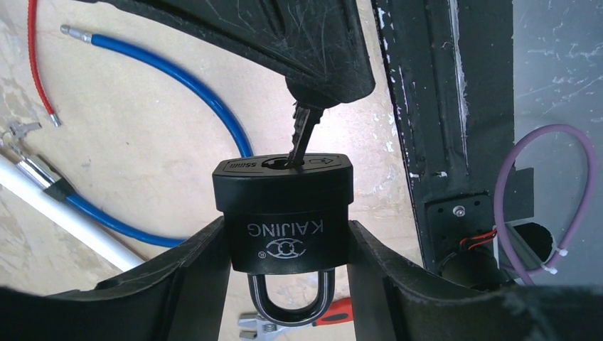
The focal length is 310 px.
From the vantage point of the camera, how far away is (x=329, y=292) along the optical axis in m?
0.143

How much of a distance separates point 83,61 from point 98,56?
19mm

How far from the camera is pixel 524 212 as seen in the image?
0.349m

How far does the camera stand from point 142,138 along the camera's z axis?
35.1 cm

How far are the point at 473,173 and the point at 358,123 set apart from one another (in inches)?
5.49

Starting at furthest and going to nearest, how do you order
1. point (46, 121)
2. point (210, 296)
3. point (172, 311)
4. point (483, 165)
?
point (46, 121) > point (483, 165) > point (210, 296) > point (172, 311)

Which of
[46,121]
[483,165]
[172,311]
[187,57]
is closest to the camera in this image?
[172,311]

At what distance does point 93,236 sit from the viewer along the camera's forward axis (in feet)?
1.290

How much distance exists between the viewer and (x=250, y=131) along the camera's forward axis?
1.107 feet

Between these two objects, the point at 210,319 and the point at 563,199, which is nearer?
the point at 210,319

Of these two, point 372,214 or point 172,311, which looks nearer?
point 172,311

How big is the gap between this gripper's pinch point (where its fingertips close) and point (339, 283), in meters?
0.312

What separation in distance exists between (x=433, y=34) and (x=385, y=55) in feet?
0.150

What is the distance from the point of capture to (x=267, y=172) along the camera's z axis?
117 mm

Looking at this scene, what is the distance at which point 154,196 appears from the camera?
1.267 feet

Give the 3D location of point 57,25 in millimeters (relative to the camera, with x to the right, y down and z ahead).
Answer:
(-249, -148, 303)

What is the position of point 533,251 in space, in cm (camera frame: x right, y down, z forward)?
(28.0, 9.6, 37.1)

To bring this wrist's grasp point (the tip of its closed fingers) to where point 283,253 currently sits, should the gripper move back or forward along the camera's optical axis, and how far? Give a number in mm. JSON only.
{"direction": "back", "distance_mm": 22}

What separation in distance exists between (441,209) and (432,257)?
0.238ft

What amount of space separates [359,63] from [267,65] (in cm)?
3.0

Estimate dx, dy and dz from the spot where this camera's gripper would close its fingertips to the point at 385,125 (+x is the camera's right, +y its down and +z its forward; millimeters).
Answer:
(91, -75, 176)

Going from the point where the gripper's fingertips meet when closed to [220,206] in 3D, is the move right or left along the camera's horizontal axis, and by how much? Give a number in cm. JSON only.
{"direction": "left", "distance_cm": 2.6}

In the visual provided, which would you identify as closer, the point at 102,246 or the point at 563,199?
the point at 563,199

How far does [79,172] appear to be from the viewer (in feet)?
1.241

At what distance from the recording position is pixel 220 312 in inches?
4.56

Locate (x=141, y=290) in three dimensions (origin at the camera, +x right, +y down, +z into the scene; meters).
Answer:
(-0.034, 0.024, 0.063)

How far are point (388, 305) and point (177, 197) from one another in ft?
1.187
